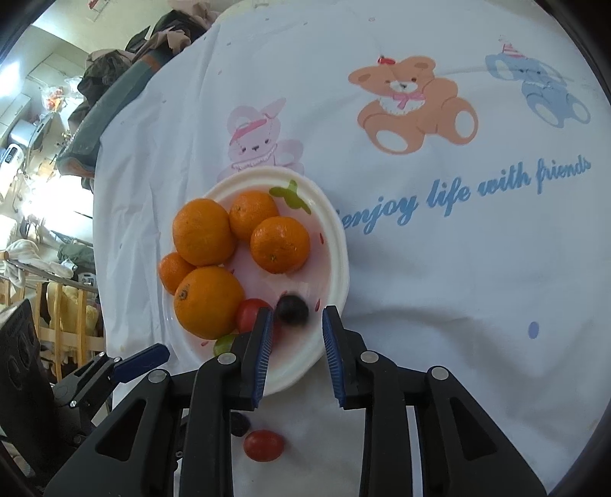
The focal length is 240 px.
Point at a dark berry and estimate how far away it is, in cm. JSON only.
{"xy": [291, 311], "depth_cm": 16.0}
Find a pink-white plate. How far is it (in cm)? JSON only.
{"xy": [323, 280], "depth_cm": 16.1}
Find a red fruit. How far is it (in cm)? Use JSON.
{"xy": [264, 445], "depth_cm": 13.4}
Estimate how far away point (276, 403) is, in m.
0.157
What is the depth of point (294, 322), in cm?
16.1
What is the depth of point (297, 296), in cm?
17.6
